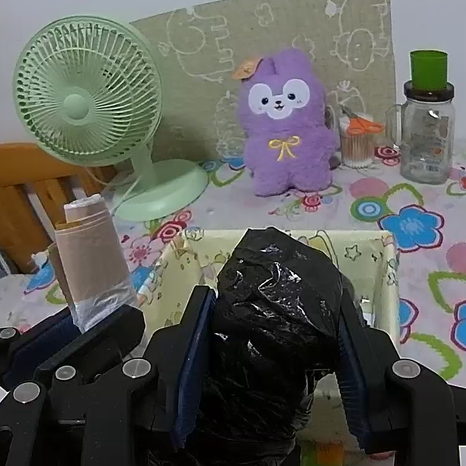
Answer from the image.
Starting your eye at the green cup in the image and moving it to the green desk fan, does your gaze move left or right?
Left
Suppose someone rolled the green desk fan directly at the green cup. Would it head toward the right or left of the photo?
Right
